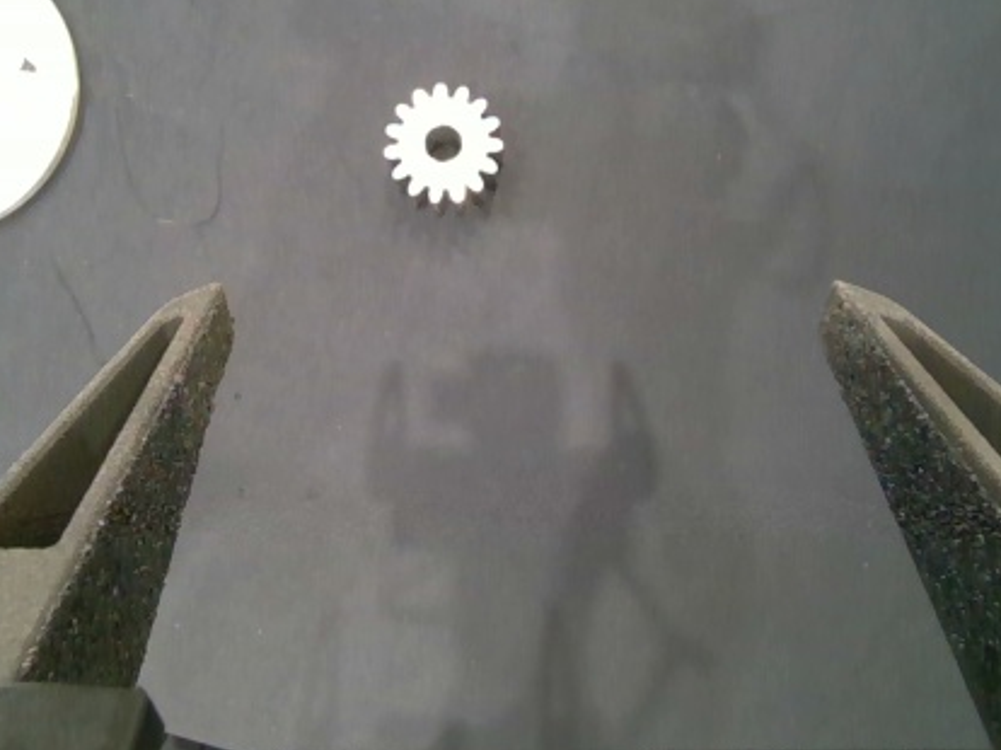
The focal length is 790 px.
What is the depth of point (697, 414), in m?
0.357
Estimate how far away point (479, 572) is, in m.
0.363
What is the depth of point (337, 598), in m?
0.366
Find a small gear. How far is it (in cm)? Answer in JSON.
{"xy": [446, 151], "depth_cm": 35.1}
